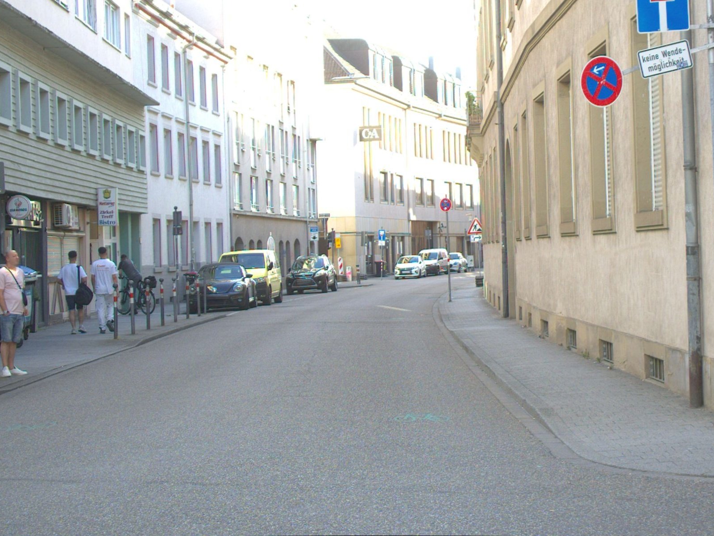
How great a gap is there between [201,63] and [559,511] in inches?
1979

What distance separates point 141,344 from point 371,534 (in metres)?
21.0

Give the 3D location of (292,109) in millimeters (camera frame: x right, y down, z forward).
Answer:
(-3149, -7694, 74740)

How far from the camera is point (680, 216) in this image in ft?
48.3

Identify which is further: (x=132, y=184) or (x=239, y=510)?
(x=132, y=184)

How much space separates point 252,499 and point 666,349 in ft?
24.6

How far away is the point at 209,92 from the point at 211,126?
1.32 m

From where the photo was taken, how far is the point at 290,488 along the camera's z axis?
9673mm

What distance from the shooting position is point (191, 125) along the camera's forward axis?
5441cm

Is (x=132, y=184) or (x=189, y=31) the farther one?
(x=189, y=31)

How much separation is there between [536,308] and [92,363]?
10318mm

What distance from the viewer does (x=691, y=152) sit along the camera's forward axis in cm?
1416

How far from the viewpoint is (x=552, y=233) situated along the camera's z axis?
80.6ft

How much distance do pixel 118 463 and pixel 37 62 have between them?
22.7 metres

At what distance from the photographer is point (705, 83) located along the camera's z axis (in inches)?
525

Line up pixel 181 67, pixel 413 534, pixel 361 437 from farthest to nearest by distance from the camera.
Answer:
pixel 181 67
pixel 361 437
pixel 413 534

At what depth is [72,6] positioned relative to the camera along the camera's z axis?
121 ft

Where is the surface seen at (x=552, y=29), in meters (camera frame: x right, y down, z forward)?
(3.00, -3.63, 23.41)

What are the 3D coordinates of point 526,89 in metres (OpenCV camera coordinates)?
(3.42, -3.58, 30.78)

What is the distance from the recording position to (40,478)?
404 inches

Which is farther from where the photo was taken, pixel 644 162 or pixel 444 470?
pixel 644 162

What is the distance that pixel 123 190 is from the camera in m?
40.2

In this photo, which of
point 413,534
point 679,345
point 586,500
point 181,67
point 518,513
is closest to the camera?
point 413,534
